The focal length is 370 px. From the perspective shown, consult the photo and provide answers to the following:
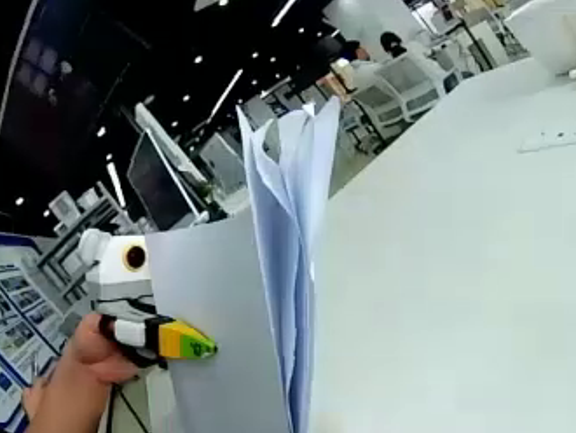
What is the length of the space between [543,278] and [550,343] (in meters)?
0.06

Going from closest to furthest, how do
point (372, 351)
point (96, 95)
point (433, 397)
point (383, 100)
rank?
point (433, 397) < point (372, 351) < point (96, 95) < point (383, 100)

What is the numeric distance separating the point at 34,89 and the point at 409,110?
2.87m

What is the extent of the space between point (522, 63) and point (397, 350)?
3.013 ft

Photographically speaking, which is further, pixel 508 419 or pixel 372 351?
pixel 372 351

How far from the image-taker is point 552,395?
137 mm

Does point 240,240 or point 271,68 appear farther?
point 271,68

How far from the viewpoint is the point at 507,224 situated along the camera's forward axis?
300 mm

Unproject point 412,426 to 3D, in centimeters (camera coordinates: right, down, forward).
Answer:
(7.6, 12.4, 18.5)

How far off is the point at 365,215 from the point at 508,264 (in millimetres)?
331

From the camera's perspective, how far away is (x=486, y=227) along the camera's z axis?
32.0 centimetres

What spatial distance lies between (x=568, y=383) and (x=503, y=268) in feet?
0.42

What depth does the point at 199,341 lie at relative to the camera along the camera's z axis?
25.9cm

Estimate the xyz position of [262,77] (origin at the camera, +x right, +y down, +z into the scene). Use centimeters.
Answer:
(-39.6, -222.8, 557.1)

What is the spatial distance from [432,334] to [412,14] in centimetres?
670.9

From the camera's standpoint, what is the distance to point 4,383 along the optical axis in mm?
1752

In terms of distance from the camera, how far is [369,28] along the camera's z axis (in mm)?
5546

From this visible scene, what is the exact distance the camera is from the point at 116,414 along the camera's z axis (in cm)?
282.1

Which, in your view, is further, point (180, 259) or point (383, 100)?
point (383, 100)

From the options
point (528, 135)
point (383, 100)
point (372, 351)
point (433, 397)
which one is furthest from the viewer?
point (383, 100)

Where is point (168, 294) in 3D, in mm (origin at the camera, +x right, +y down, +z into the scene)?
(-102, 64, 296)

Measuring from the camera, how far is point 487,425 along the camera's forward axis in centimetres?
15.2

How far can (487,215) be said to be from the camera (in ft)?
1.10
